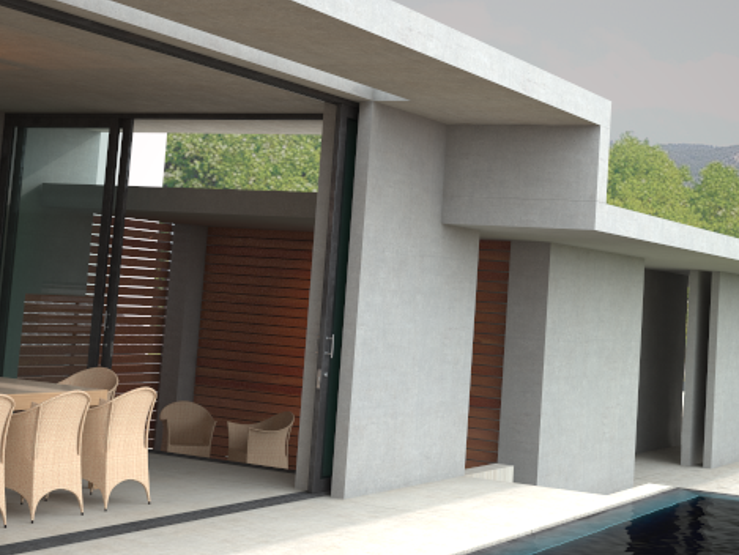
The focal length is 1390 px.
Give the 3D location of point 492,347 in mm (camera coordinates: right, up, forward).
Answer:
(1386, -776, 15764)

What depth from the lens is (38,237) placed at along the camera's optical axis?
14293 millimetres

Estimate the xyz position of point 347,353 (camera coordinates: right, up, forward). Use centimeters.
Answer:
(-18, -62, 1158)

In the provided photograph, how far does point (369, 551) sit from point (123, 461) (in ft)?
6.67

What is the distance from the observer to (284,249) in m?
17.2

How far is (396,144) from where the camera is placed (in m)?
12.0

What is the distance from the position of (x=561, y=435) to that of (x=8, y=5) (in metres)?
9.31

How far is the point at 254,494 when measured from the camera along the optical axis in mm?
11306

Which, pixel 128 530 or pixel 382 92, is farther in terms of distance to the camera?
pixel 382 92

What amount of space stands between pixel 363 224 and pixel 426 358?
1.73 m

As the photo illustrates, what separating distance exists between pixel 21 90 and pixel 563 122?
4891mm

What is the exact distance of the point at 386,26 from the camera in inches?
339

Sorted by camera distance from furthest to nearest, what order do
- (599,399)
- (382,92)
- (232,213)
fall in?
(599,399) → (232,213) → (382,92)

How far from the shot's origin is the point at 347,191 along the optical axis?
11734 mm

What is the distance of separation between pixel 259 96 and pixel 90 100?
6.50 feet

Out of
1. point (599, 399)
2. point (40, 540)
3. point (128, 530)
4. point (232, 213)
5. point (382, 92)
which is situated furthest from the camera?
point (599, 399)

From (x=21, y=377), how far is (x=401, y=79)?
6.02 meters

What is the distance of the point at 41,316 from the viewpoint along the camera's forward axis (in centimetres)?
1422

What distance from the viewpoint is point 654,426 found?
2362 centimetres

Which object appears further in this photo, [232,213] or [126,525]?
[232,213]

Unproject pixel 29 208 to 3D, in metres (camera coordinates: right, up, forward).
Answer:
(-3.48, 0.71, 14.38)

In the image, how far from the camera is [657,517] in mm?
11698

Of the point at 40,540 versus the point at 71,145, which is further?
the point at 71,145
